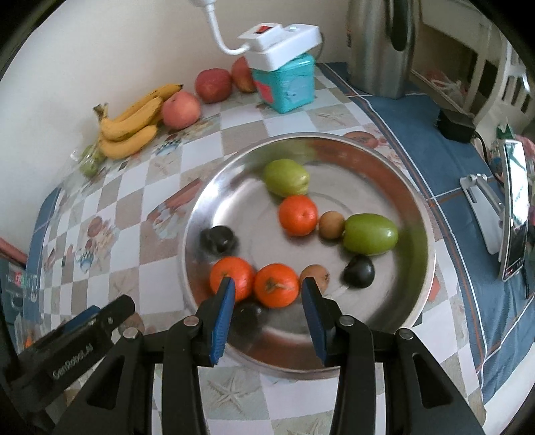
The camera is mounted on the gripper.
What's the actual width across the orange? -> 0.036 m
Need depth of the orange from the camera. -> 0.172 m
Which is the far one, the round steel tray or the teal box? -> The teal box
From the camera, how far is the dark plum? -> 0.156 m
